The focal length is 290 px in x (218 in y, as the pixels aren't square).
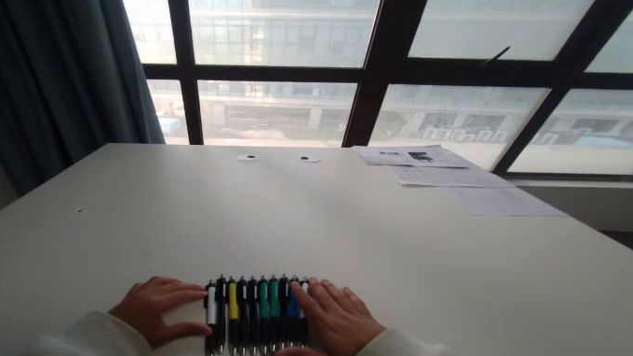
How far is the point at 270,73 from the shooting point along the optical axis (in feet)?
4.379

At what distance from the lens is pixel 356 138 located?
62.17 inches

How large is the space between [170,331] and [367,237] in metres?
0.398

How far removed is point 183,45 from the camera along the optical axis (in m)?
1.231

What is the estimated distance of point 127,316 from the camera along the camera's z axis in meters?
0.265

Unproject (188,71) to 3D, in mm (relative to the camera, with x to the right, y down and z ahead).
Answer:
(-555, -598, 1257)

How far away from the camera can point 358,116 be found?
153.5 cm

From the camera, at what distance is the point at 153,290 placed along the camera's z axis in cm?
30.0

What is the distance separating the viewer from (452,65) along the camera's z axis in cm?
157.6

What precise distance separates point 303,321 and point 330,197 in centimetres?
42.2

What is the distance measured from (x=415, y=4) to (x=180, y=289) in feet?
5.028

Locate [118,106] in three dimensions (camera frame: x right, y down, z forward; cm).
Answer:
(-80.0, -38.5, 110.7)

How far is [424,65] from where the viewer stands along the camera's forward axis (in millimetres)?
1511

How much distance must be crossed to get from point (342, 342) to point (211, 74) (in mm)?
1375

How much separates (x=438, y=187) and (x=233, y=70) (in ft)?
3.323

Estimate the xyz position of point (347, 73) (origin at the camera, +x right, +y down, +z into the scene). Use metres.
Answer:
(0.107, -0.589, 1.441)

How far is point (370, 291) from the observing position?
0.420 m
